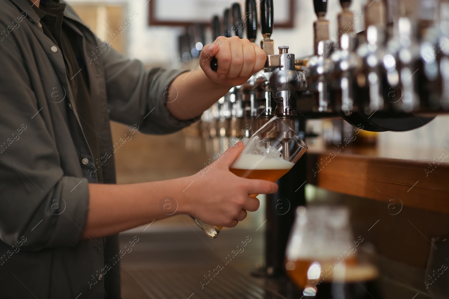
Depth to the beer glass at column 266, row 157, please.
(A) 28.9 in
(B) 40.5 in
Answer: A
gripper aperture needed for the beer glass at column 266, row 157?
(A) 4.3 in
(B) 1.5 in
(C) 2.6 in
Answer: C
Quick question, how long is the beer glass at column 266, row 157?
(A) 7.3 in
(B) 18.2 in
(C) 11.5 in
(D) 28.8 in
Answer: A
